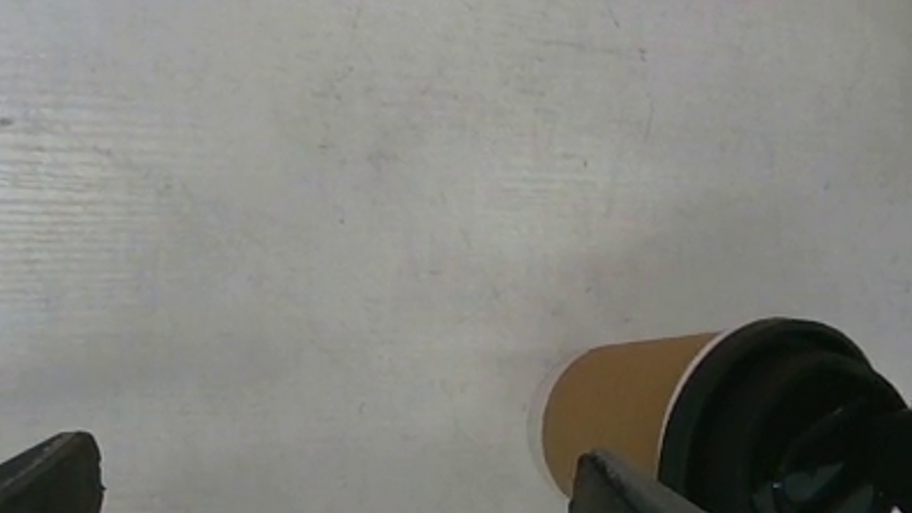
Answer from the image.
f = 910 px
**Question:** To push the black plastic lid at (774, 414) away from the gripper, which side of it should your hand go on, right or left, as seen from the camera?
**Answer:** left

**Question:** Using clock directions with 12 straight ahead, is the black plastic lid nearer 3 o'clock or 9 o'clock for someone behind the camera facing the same way?
**Answer:** 3 o'clock

